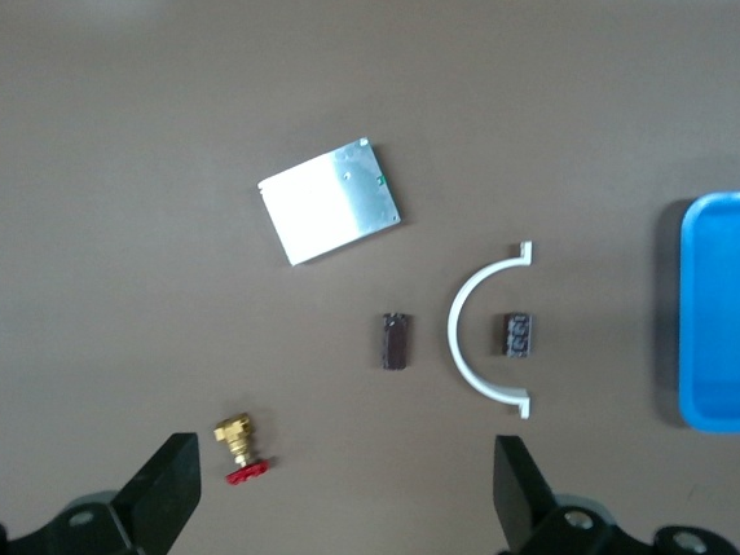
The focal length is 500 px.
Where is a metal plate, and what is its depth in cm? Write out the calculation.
Position in the image: (329, 202)
Edges: (274, 225), (385, 178)
Size in the image = √((385 - 274)² + (225 - 178)²) = 121 px
Physical size ≈ 13.2 cm
Depth = focal length · physical size / size in the image = 500 · 13.2 / 121 = 54.5 cm
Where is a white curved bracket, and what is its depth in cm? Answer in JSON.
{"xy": [512, 396], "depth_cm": 56.8}
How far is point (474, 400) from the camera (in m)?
0.596
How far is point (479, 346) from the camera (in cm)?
59.0
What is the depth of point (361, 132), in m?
0.576
